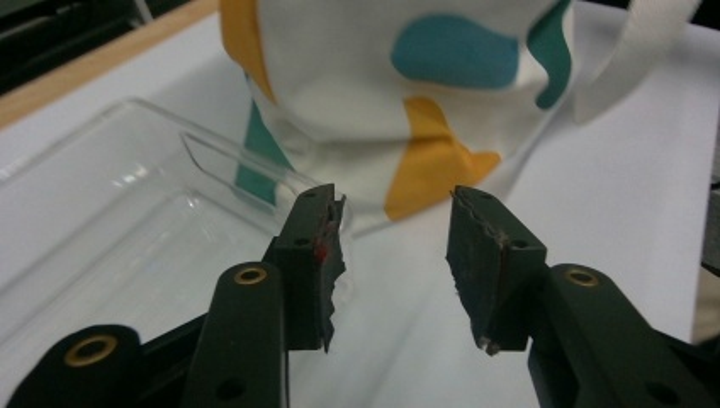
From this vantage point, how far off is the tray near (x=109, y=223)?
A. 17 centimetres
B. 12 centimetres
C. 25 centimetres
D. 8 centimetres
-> C
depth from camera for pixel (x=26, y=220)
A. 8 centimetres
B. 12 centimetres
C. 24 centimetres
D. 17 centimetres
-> C
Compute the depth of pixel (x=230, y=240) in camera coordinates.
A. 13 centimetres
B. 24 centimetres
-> B
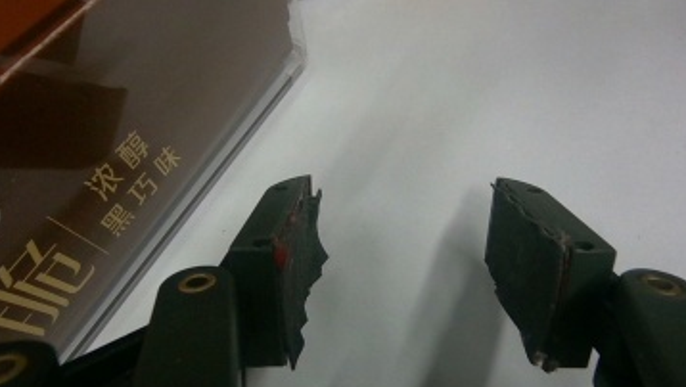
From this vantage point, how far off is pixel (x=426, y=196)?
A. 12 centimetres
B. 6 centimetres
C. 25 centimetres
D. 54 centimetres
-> A
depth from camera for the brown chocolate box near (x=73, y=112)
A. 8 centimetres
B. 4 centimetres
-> A
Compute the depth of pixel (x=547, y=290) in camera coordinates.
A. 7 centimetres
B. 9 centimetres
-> A
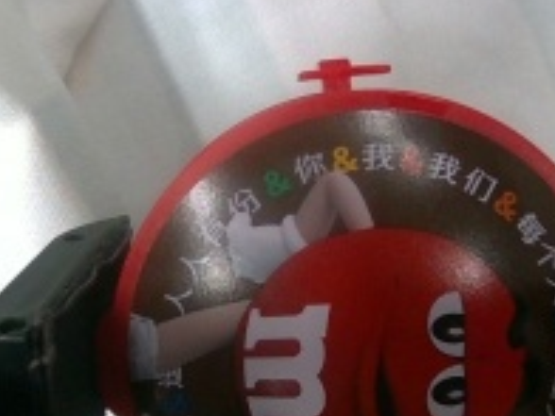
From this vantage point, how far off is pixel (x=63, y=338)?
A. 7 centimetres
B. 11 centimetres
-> A
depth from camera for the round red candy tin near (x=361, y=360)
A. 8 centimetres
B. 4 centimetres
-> A
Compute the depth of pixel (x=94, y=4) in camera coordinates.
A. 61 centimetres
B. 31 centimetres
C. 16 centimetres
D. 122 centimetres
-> C
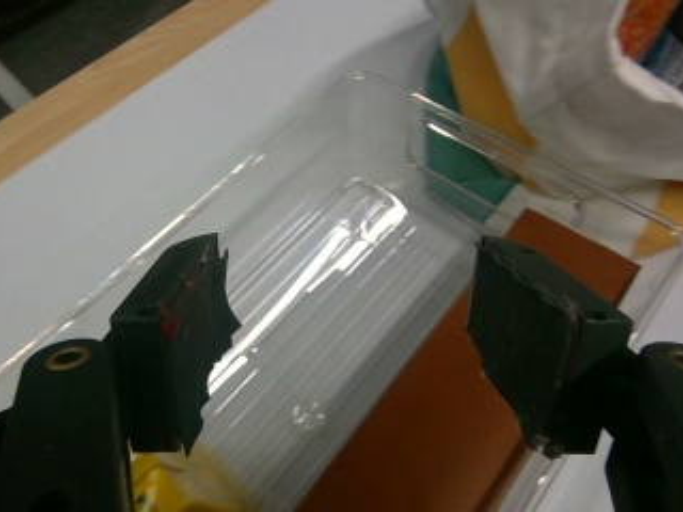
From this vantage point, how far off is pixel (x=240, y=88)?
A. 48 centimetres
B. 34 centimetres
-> B
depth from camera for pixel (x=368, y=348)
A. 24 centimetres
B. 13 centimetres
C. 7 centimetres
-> A
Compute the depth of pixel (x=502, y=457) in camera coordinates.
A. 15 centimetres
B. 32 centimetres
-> A
